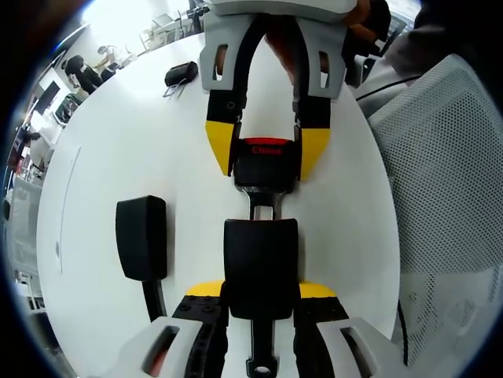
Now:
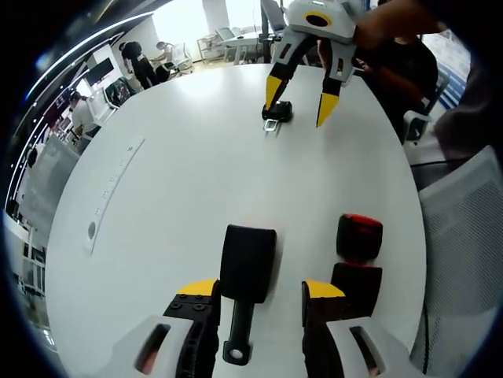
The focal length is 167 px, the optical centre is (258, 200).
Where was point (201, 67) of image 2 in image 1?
[146, 57]
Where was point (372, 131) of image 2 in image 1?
hidden
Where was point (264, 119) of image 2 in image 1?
[168, 86]
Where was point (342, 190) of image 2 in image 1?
[245, 131]
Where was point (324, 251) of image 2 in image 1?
[222, 209]
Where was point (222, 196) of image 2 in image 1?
[126, 175]
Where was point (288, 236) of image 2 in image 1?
[179, 200]
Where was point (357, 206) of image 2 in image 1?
hidden
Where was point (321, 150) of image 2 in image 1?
hidden
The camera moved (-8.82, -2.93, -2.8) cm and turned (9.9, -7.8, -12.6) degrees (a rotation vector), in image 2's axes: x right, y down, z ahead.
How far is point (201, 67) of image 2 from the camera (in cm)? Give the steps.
Match in image 1: (146, 57)
Lens distortion: too large to triangulate
Estimated depth ≈ 242.8 cm
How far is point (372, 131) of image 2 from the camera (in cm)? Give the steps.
Match in image 1: hidden, so can't triangulate
Estimated depth ≈ 24.7 cm
